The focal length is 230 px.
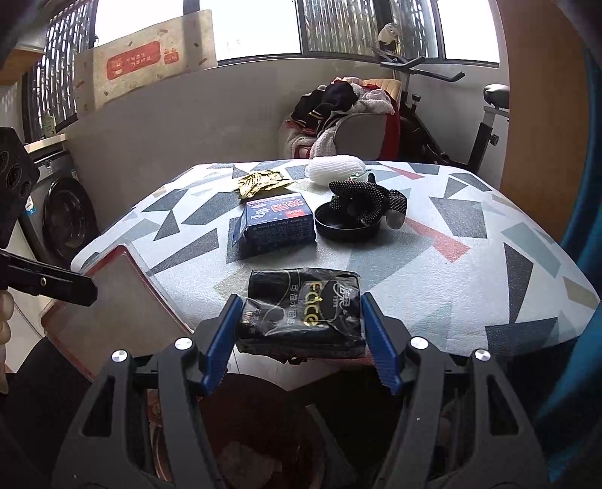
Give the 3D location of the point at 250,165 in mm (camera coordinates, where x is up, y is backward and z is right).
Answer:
(236, -688, -160)

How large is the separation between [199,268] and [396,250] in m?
0.249

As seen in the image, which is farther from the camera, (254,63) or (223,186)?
(254,63)

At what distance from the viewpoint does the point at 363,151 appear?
0.989 meters

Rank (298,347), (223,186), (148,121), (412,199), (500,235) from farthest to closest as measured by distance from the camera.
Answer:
(148,121)
(223,186)
(412,199)
(500,235)
(298,347)

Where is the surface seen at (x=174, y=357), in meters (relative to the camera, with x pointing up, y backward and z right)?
(-0.041, -0.065, -0.045)

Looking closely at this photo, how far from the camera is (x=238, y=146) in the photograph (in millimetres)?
1285

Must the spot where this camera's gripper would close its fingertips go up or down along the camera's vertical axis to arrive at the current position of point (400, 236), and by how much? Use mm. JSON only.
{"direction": "up", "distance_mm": 42}

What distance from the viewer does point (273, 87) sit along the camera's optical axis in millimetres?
1162

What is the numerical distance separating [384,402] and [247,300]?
0.613 meters

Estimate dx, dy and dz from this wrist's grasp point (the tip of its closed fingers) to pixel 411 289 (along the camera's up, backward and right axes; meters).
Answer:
(-0.013, -0.083, 0.111)

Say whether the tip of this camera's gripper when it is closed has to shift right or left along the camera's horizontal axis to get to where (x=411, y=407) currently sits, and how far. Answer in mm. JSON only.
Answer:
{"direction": "right", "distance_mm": 29}

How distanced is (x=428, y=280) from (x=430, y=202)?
0.701ft

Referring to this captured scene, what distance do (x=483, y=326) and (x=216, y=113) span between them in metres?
1.438

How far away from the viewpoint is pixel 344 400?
0.520 m

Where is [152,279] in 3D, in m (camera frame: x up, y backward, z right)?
(-0.052, -0.264, -0.202)

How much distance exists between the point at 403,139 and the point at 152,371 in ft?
4.576

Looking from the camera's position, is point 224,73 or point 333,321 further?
point 224,73

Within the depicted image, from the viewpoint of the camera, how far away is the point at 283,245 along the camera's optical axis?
0.297 meters

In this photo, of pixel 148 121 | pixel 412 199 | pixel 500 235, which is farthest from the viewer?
pixel 148 121

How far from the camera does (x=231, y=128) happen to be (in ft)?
3.985

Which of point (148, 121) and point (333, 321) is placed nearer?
point (333, 321)

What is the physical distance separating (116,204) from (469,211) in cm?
172.4

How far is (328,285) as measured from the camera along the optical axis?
12.0 centimetres

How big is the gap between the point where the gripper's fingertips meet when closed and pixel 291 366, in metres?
0.616

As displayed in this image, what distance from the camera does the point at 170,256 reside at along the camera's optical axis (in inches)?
12.04

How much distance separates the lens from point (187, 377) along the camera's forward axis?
6.1 centimetres
